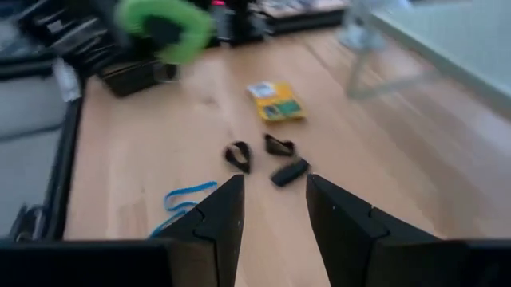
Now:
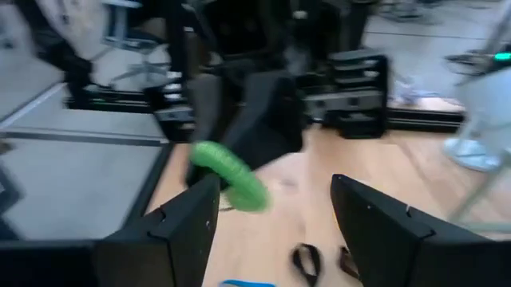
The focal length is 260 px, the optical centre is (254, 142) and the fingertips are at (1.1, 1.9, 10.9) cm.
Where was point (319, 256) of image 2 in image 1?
[248, 148]
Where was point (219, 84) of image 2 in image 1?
out of view
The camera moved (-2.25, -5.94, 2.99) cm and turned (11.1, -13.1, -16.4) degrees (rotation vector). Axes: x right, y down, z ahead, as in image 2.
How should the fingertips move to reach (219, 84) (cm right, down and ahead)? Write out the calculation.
Same point in image 1: out of view, so can't triangulate
Depth by eye ≈ 17.2 cm
Right of the camera = (x − centre x) × depth ÷ focal length = (219 − 254) × 17.2 ÷ 260 = -2.3 cm
Down from the camera = (y − centre y) × depth ÷ focal length = (84 − 142) × 17.2 ÷ 260 = -3.8 cm
From the fingertips = (right, down, depth) − fingertips = (-2.3, -3.8, 17.2) − (1.1, 1.9, 10.9) = (-3.4, -5.7, 6.3) cm
Would the fingertips close on that exact spot? no
